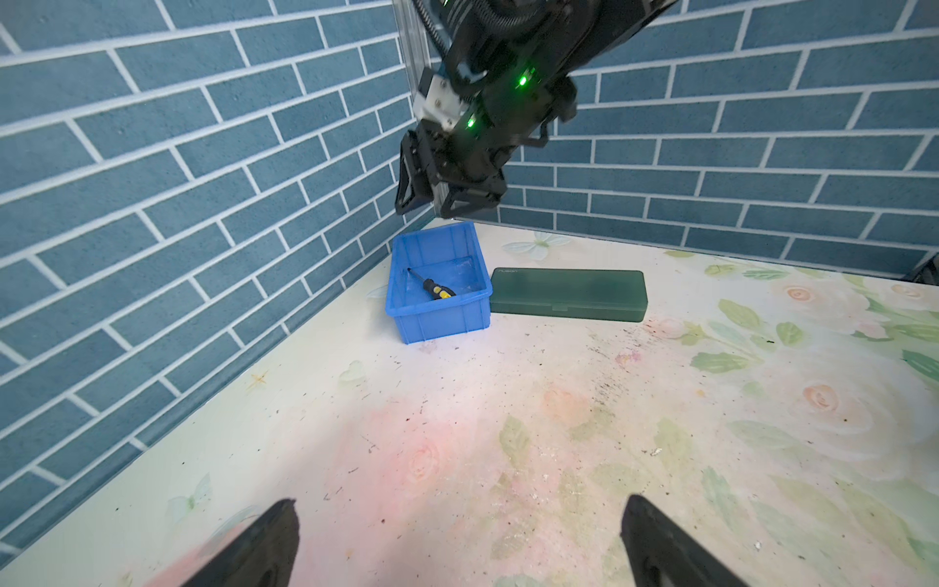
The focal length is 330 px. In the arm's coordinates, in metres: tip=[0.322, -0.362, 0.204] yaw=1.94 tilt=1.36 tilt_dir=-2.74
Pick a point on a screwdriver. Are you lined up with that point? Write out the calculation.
Screwdriver: pixel (435, 287)
Spot straight below the gripper: below the picture
Offset right in the picture ≈ -0.070 m
Offset up in the picture ≈ 0.353 m
Picture right, in the arm's axes = (cos(yaw), sin(yaw)) = (cos(1.94), sin(1.94)) = (-0.361, 0.933)
Picture up, in the arm's axes = (-sin(yaw), cos(yaw)) = (-0.933, -0.361)
Move = offset right × picture right + offset up × picture up = -0.070 × (-0.361, 0.933) + 0.353 × (-0.933, -0.361) = (-0.304, -0.193) m
Goal = tip + move = (0.322, -0.362) + (-0.304, -0.193) = (0.018, -0.555) m
Distance to move = √((-0.304)² + (-0.193)²) = 0.360 m
Lined up (within 0.02 m)? 0.360 ≥ 0.02, so no
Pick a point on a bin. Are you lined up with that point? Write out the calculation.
Bin: pixel (436, 320)
Spot straight below the gripper: below the picture
Offset right in the picture ≈ -0.059 m
Offset up in the picture ≈ 0.265 m
Picture right, in the arm's axes = (cos(yaw), sin(yaw)) = (cos(1.94), sin(1.94)) = (-0.361, 0.933)
Picture up, in the arm's axes = (-sin(yaw), cos(yaw)) = (-0.933, -0.361)
Move = offset right × picture right + offset up × picture up = -0.059 × (-0.361, 0.933) + 0.265 × (-0.933, -0.361) = (-0.226, -0.151) m
Goal = tip + move = (0.322, -0.362) + (-0.226, -0.151) = (0.096, -0.513) m
Distance to move = √((-0.226)² + (-0.151)²) = 0.272 m
Lined up (within 0.02 m)? 0.272 ≥ 0.02, so no
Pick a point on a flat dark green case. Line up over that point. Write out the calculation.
Flat dark green case: pixel (569, 294)
Spot straight below the gripper: below the picture
Offset right in the picture ≈ 0.113 m
Offset up in the picture ≈ 0.297 m
Picture right, in the arm's axes = (cos(yaw), sin(yaw)) = (cos(1.94), sin(1.94)) = (-0.361, 0.933)
Picture up, in the arm's axes = (-sin(yaw), cos(yaw)) = (-0.933, -0.361)
Move = offset right × picture right + offset up × picture up = 0.113 × (-0.361, 0.933) + 0.297 × (-0.933, -0.361) = (-0.318, -0.002) m
Goal = tip + move = (0.322, -0.362) + (-0.318, -0.002) = (0.004, -0.364) m
Distance to move = √((-0.318)² + (-0.002)²) = 0.318 m
Lined up before moving (within 0.02 m)? 0.318 ≥ 0.02, so no
